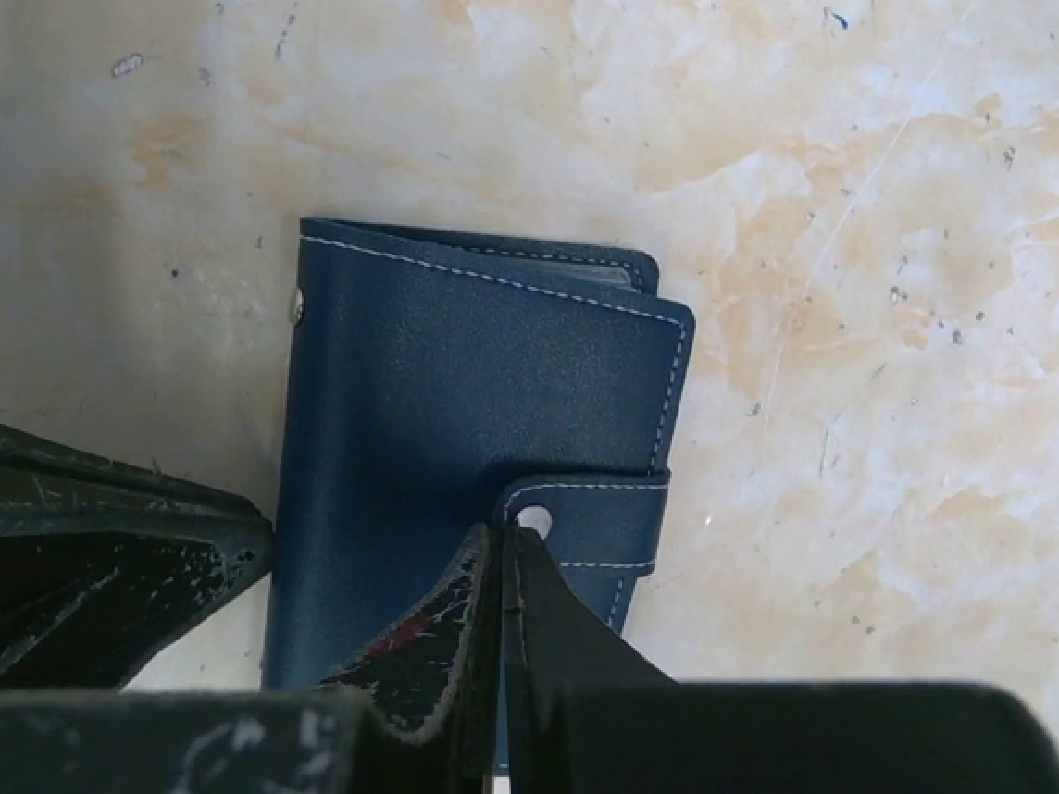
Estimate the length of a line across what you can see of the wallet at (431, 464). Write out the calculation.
True size: about 7.7 cm
Endpoints: (284, 452), (667, 485)
Size in the image = sqrt((667 - 284)^2 + (485 - 452)^2) = 384 px
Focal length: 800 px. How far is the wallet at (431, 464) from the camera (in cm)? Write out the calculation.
Distance = focal length * true size / size in the image = 800 * 7.7 / 384 = 16.0 cm
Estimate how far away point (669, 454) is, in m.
0.172
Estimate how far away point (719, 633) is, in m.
0.194
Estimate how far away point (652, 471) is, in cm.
16.7
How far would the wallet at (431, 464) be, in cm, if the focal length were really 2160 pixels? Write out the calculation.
Distance = focal length * true size / size in the image = 2160 * 7.7 / 384 = 43.3 cm
